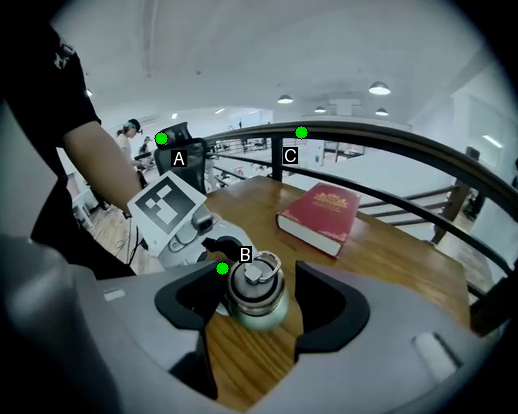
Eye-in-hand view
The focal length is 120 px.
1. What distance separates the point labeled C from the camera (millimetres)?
473 mm.
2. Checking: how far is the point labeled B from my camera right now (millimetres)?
90 mm.
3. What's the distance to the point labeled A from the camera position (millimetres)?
748 mm.
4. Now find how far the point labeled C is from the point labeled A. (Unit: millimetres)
1025 mm.
